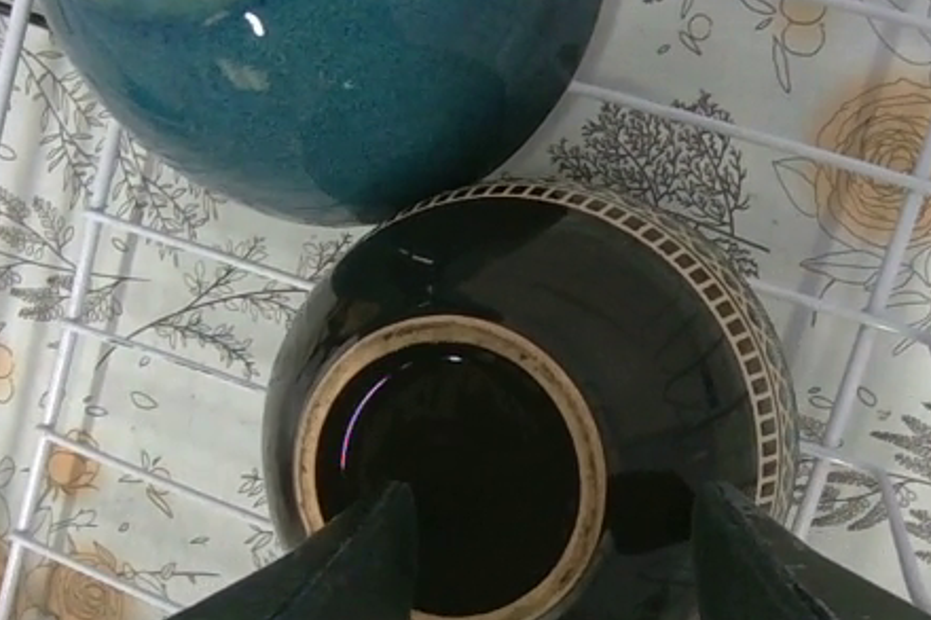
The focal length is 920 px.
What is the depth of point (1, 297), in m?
0.27
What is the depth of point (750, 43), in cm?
21.7
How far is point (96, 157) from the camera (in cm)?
25.8
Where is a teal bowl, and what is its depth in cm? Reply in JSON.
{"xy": [326, 24], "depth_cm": 15.2}
